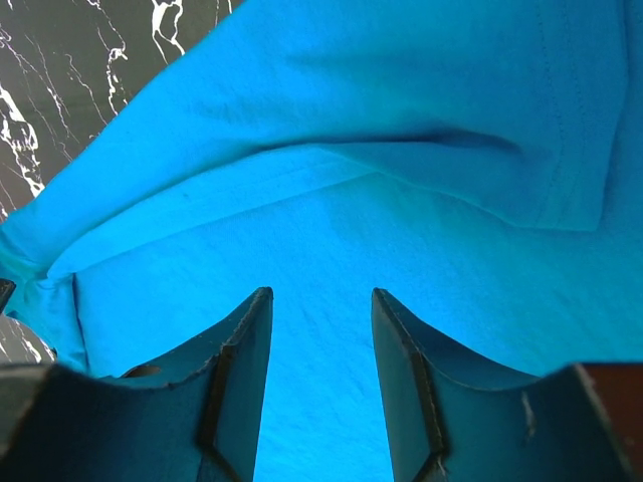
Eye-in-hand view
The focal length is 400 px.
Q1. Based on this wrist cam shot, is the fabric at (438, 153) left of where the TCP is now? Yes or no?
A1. no

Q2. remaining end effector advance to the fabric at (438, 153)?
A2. about 4 cm

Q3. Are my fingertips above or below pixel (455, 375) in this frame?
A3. above

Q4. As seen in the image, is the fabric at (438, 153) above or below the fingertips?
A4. above

